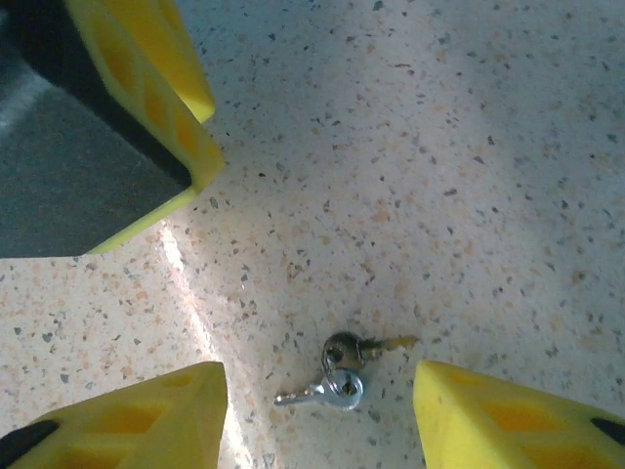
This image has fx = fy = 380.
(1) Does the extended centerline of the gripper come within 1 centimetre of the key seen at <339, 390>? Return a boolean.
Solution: False
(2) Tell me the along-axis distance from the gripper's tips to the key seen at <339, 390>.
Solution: 2.1 centimetres
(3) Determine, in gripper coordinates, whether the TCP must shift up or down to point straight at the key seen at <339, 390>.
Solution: Down
